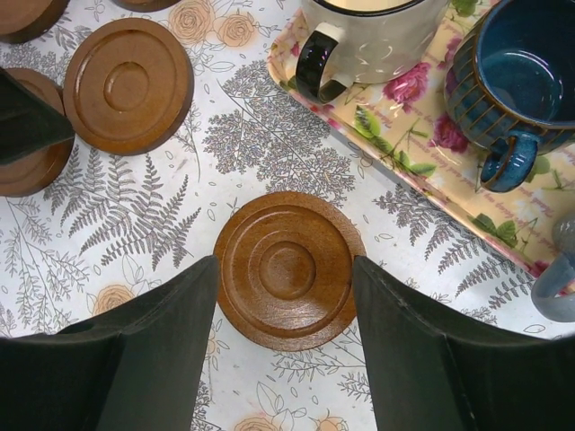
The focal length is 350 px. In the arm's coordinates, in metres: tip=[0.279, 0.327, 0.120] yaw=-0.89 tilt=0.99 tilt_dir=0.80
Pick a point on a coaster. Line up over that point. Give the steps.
Coaster: pixel (286, 250)
Going straight down, the gripper lands at: (312, 261)
Error right in the picture ≈ -0.019 m
Error up in the picture ≈ 0.007 m
Picture right, in the arm's axes = (cos(yaw), sin(yaw)) = (cos(-0.89), sin(-0.89)) = (0.629, -0.777)
Picture up, in the arm's axes = (-sin(yaw), cos(yaw)) = (0.777, 0.629)
Move = error right × picture right + error up × picture up = -0.019 × (0.629, -0.777) + 0.007 × (0.777, 0.629) = (-0.007, 0.019) m
Goal = tip + move = (0.279, 0.327) + (-0.007, 0.019) = (0.272, 0.346) m
Length of the move = √((-0.007)² + 0.019²) = 0.02025 m
Lined up before the move (within 0.02 m)? 0.02025 ≥ 0.02, so no
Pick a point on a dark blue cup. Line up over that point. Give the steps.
Dark blue cup: pixel (509, 81)
Going straight down, the gripper lands at: (312, 261)
Error right in the picture ≈ 0.129 m
Error up in the picture ≈ 0.115 m
Picture right, in the arm's axes = (cos(yaw), sin(yaw)) = (cos(-0.89), sin(-0.89)) = (0.629, -0.777)
Picture up, in the arm's axes = (-sin(yaw), cos(yaw)) = (0.777, 0.629)
Move = error right × picture right + error up × picture up = 0.129 × (0.629, -0.777) + 0.115 × (0.777, 0.629) = (0.170, -0.028) m
Goal = tip + move = (0.279, 0.327) + (0.170, -0.028) = (0.449, 0.299) m
Length of the move = √(0.170² + (-0.028)²) = 0.172 m
Lined up before the move (within 0.02 m)? 0.172 ≥ 0.02, so no
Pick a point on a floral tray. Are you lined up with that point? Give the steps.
Floral tray: pixel (396, 120)
Going straight down, the gripper lands at: (312, 261)
Error right in the picture ≈ 0.059 m
Error up in the picture ≈ 0.097 m
Picture right, in the arm's axes = (cos(yaw), sin(yaw)) = (cos(-0.89), sin(-0.89)) = (0.629, -0.777)
Picture up, in the arm's axes = (-sin(yaw), cos(yaw)) = (0.777, 0.629)
Move = error right × picture right + error up × picture up = 0.059 × (0.629, -0.777) + 0.097 × (0.777, 0.629) = (0.112, 0.015) m
Goal = tip + move = (0.279, 0.327) + (0.112, 0.015) = (0.391, 0.342) m
Length of the move = √(0.112² + 0.015²) = 0.113 m
Lined up (within 0.02 m)? 0.113 ≥ 0.02, so no
